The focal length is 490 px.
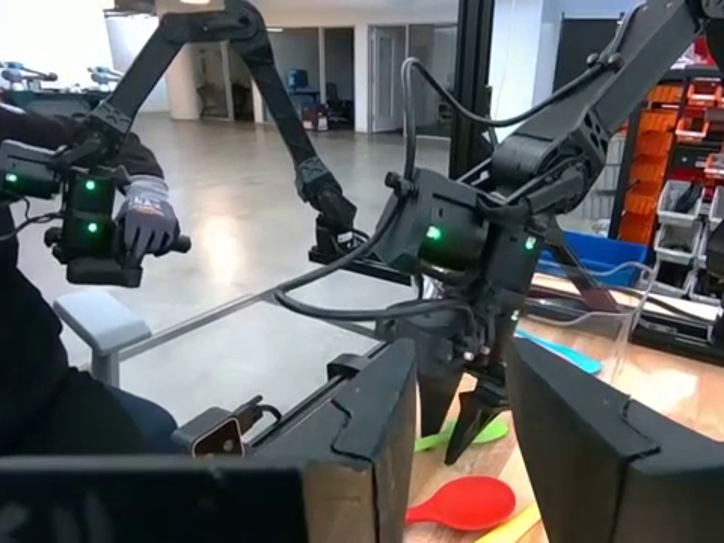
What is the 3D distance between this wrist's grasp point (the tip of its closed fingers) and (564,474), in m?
0.039

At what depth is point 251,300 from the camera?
260.8cm

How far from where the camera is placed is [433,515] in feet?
1.125

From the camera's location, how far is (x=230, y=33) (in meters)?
0.752

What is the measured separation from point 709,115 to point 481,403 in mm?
2151

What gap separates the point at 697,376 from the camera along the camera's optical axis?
50.8 centimetres

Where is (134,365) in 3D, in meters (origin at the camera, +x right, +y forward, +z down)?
(-0.953, 2.148, 0.400)

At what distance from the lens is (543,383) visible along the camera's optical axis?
7.9cm

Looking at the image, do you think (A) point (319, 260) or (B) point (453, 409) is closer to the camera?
(B) point (453, 409)

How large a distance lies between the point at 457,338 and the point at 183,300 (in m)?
2.621

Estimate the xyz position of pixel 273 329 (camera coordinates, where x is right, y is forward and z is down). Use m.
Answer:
(-0.426, 2.443, 0.286)

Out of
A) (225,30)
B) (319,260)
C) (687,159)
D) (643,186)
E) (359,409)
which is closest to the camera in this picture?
(359,409)

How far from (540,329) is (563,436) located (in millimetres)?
592

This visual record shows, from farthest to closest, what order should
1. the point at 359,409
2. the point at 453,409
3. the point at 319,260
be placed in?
1. the point at 319,260
2. the point at 453,409
3. the point at 359,409

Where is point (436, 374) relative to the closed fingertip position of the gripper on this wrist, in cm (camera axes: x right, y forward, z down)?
(3.3, 23.9, 5.6)

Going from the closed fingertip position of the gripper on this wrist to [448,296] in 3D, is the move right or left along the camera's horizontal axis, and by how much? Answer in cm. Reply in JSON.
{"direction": "right", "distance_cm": 4.7}

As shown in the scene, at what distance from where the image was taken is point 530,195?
34.4cm

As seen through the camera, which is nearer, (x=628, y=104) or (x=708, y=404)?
(x=628, y=104)

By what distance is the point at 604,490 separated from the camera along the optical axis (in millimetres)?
60

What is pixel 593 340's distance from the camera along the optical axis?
1.943 feet

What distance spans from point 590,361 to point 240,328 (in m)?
2.124

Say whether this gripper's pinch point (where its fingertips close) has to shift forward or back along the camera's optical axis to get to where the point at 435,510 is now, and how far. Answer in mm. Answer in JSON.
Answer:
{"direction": "forward", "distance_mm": 238}

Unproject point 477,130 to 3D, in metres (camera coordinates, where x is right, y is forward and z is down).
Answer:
(0.151, 0.617, -0.183)

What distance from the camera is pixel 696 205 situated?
1.900 m

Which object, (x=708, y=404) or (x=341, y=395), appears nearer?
(x=341, y=395)

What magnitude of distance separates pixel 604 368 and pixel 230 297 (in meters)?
2.471

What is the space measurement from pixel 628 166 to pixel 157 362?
2.460 meters
